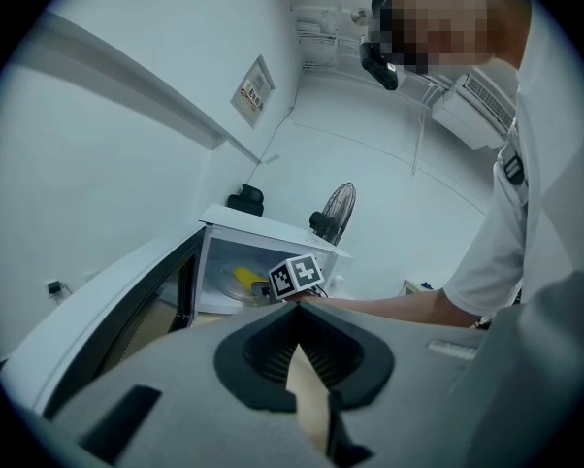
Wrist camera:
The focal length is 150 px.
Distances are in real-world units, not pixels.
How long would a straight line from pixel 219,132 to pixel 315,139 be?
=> 3.6 feet
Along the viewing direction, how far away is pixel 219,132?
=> 3.2 feet
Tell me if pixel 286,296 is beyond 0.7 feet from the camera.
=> Yep
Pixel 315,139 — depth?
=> 5.1 feet
